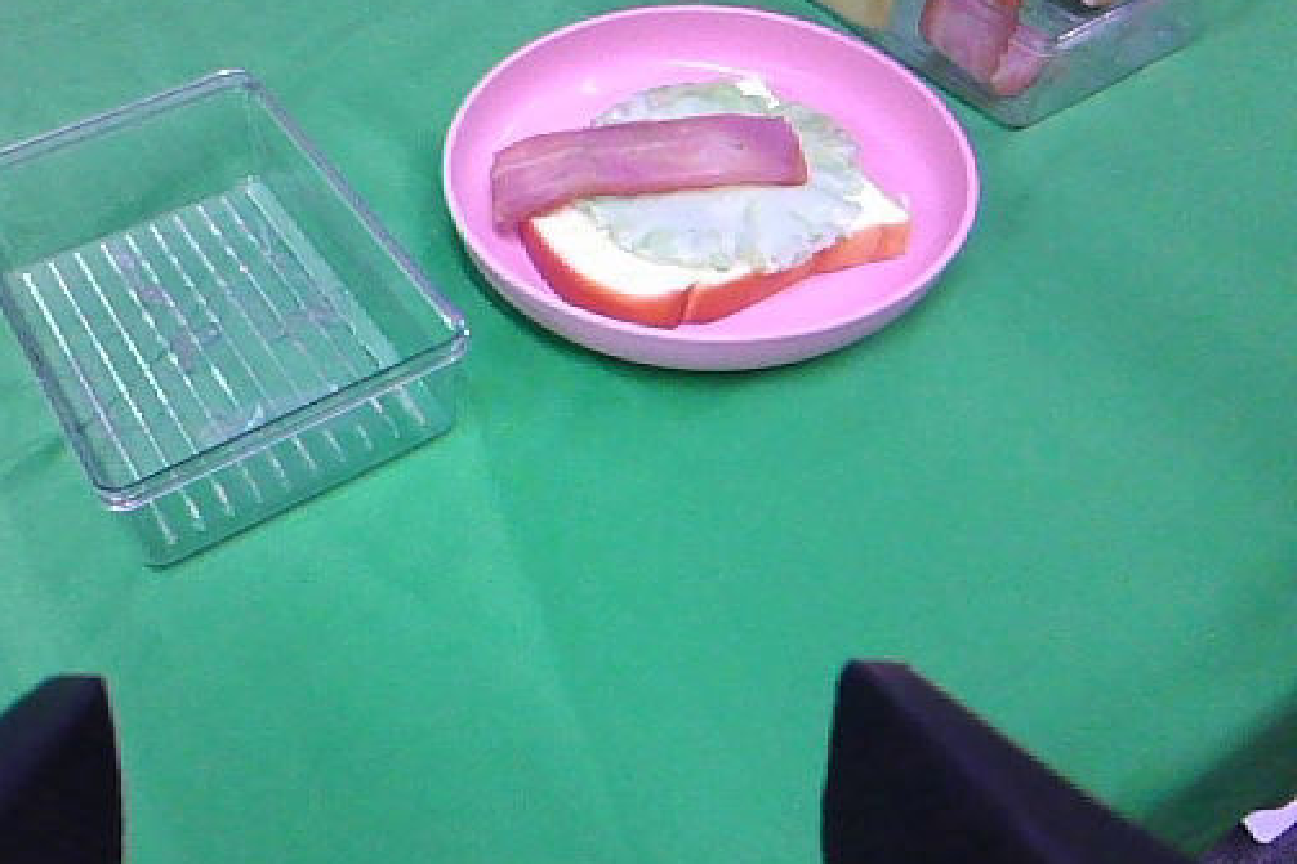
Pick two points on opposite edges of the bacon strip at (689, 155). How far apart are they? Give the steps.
Real span: about 12.5 cm
Edges: (492, 186), (798, 139)
Span in the image = sqrt((798 - 492)^2 + (186 - 139)^2) = 310 px
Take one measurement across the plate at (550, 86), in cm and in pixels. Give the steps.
Real span: about 20.7 cm
Edges: (444, 186), (978, 186)
Span in the image = 978 - 444 = 534 px
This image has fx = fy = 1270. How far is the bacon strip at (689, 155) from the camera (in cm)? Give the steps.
Distance = focal length * real span / span in the image = 1270 * 12.5 / 310 = 51.2 cm
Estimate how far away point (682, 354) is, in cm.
45.9
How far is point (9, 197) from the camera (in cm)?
51.1
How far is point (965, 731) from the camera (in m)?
0.10
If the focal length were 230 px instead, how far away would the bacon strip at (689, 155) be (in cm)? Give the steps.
Distance = focal length * real span / span in the image = 230 * 12.5 / 310 = 9.3 cm
